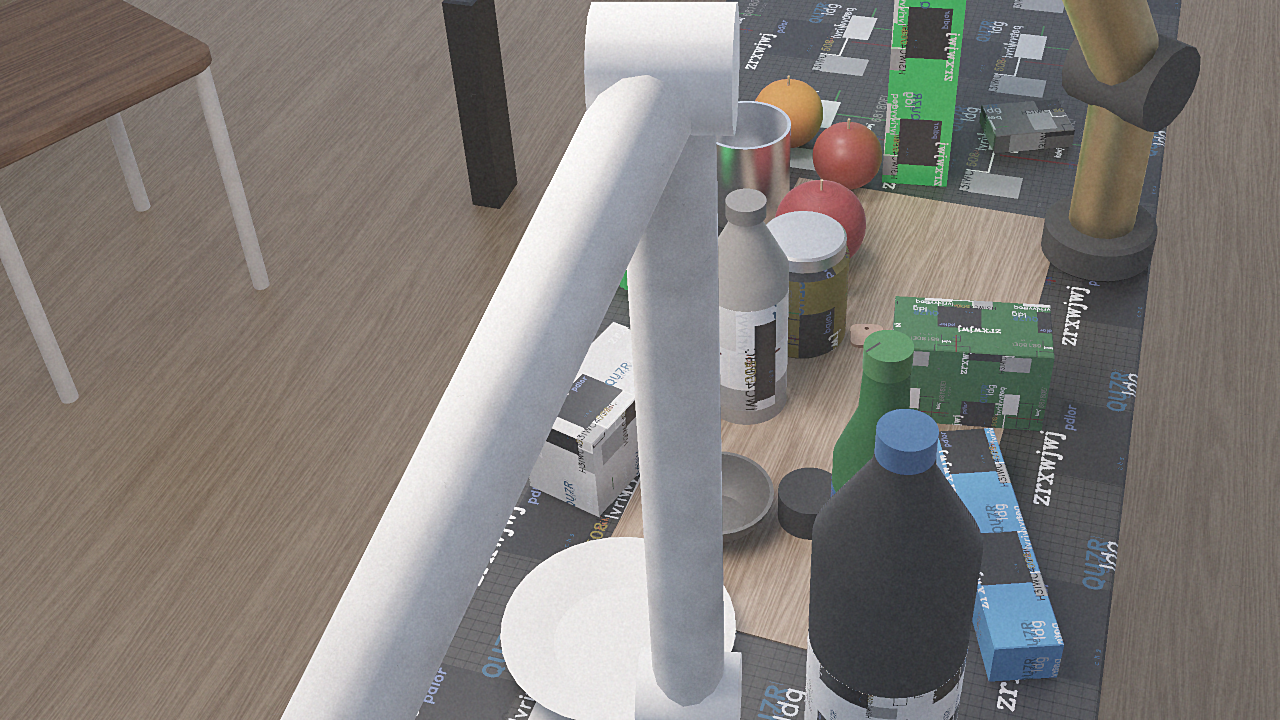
viewer distance to the jar @ [814, 281]: 1152 millimeters
the jar @ [814, 281] ↔ the box @ [978, 360] distance: 145 millimeters
camera depth of the surface at [629, 353]: 1110 millimeters
the box @ [978, 360] depth: 1095 millimeters
camera depth of the surface at [625, 463]: 1094 millimeters
depth at the bottle @ [752, 313]: 1080 millimeters
sensor-to-surface at [1016, 375] distance: 1099 millimeters
